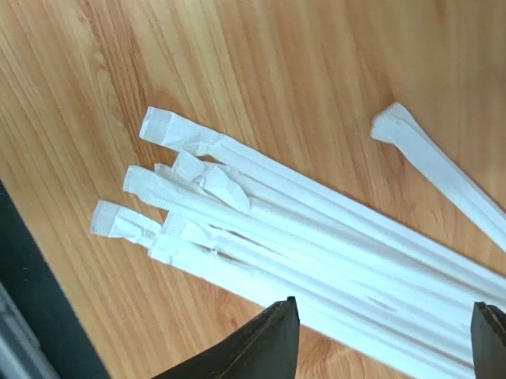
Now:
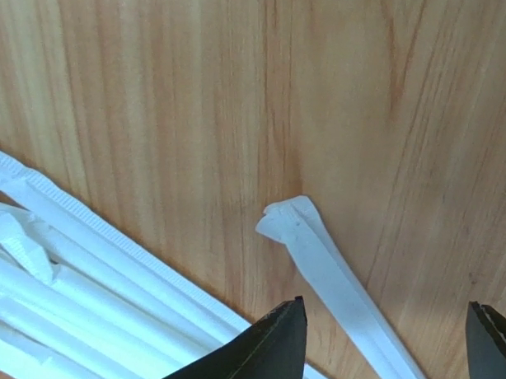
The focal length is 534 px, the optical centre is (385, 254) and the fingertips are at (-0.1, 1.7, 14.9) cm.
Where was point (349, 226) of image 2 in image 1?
[434, 119]
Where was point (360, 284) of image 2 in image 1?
[454, 163]
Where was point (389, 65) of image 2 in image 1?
out of view
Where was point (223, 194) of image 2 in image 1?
[342, 119]
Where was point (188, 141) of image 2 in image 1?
[312, 87]
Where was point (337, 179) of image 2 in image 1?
[417, 84]
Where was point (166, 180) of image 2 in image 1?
[304, 120]
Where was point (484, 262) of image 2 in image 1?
out of view
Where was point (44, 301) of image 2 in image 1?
[247, 226]
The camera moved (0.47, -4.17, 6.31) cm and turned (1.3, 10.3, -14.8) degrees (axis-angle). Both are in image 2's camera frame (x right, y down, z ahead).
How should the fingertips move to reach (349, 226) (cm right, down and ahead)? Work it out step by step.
In image 1: (434, 119)
Lens distortion: small
With the camera's turn undone = (434, 119) rotated by (-1.3, -10.3, 14.8) degrees = (370, 137)
Disparity in y = 137 - 226 = -89 px
Pixels from centre = 137 - 254 = -117 px
Depth = (focal length · move down - pixels from centre · move ahead) / disparity = (534 · (-4.17) - (-117) · 6.31) / (-89) = (-2226.78 - (-738.27)) / (-89) = -1488.51 / (-89) = 16.7 cm
Right of the camera = (x - centre x) · depth / focal length = (349 - 385) · 16.7 / 534 = -1.1 cm
Down from the camera = (y - centre y) · depth / focal length = (226 - 254) · 16.7 / 534 = -0.9 cm
Offset = (right, down, depth) - fingertips = (-1.1, -0.9, 16.7) - (-0.1, 1.7, 14.9) = (-1.0, -2.6, 1.8) cm
Is that point where the fingertips would close? no
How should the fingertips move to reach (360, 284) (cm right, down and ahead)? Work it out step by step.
In image 1: (454, 163)
Lens distortion: small
With the camera's turn undone = (454, 163) rotated by (-1.3, -10.3, 14.8) degrees = (378, 184)
Disparity in y = 184 - 284 = -100 px
Pixels from centre = 184 - 254 = -70 px
Depth = (focal length · move down - pixels from centre · move ahead) / disparity = (534 · (-4.17) - (-70) · 6.31) / (-100) = (-2226.78 - (-441.7)) / (-100) = -1785.08 / (-100) = 17.9 cm
Right of the camera = (x - centre x) · depth / focal length = (360 - 385) · 17.9 / 534 = -0.8 cm
Down from the camera = (y - centre y) · depth / focal length = (284 - 254) · 17.9 / 534 = 1.0 cm
Offset = (right, down, depth) - fingertips = (-0.8, 1.0, 17.9) - (-0.1, 1.7, 14.9) = (-0.7, -0.7, 3.0) cm
Is that point where the fingertips would close? no
